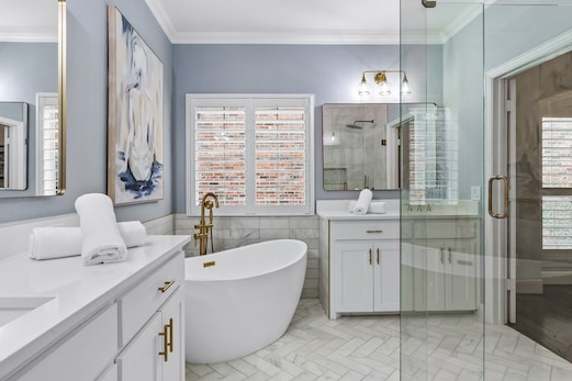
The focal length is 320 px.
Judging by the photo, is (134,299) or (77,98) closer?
(134,299)

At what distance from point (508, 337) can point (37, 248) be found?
6.31 ft

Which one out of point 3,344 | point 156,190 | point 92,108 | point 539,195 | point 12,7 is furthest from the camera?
point 156,190

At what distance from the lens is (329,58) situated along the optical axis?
316 centimetres

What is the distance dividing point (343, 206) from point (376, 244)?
59cm

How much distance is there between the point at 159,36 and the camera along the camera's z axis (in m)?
2.72

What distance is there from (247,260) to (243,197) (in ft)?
2.00

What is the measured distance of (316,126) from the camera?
316 cm

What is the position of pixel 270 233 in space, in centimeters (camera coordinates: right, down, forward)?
(-15, 41, 308)

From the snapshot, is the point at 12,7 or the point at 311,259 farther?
the point at 311,259

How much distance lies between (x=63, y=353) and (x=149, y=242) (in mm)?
844

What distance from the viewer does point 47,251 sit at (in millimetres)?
1097

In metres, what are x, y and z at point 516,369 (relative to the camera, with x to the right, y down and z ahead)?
(1.02, 0.79, 1.41)

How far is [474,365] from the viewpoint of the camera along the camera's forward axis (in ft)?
4.92

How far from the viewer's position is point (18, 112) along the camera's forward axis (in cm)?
114

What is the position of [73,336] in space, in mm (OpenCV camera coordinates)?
(-430, 295, 646)

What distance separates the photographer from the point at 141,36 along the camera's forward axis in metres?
2.19

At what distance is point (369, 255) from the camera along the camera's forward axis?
268cm

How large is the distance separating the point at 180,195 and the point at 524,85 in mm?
2695

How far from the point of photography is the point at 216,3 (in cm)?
258

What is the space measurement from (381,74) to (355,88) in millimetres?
272

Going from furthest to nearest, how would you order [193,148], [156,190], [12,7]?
[193,148], [156,190], [12,7]
